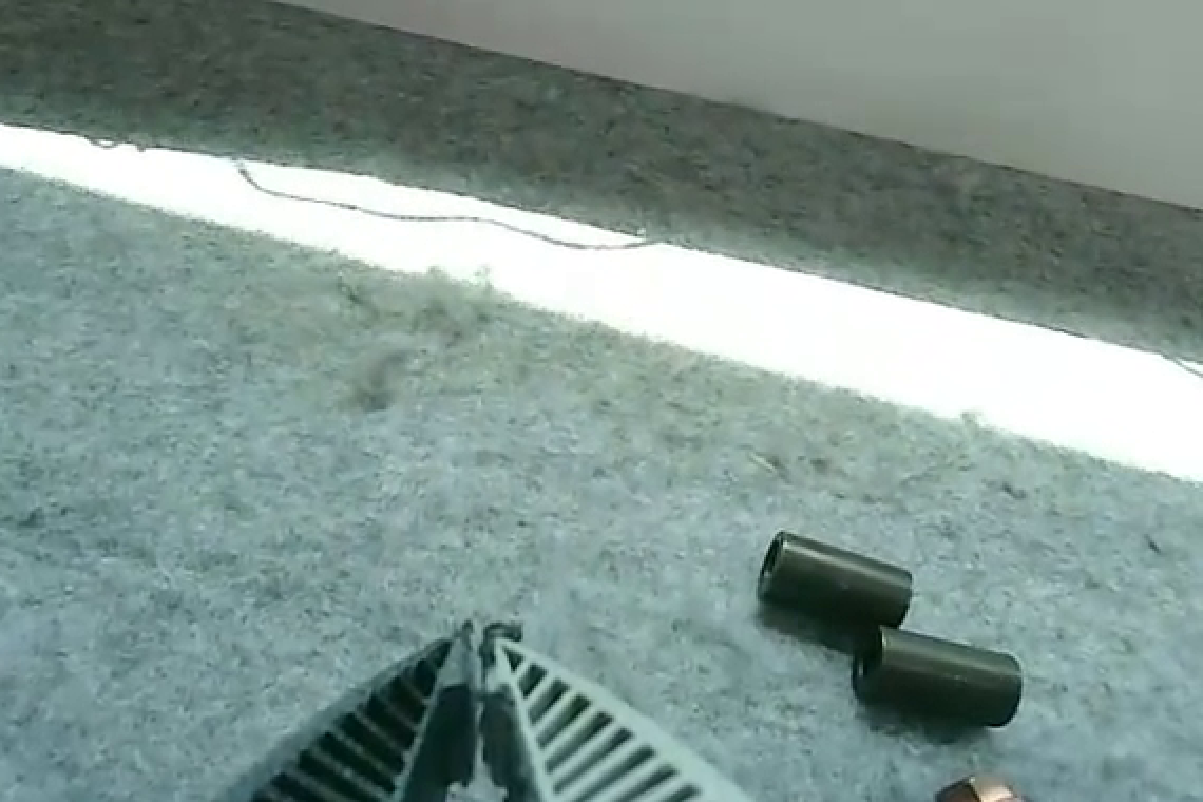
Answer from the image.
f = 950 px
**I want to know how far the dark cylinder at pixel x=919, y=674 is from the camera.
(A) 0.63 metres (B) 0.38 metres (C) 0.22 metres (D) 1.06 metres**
C

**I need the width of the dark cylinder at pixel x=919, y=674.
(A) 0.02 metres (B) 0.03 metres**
A

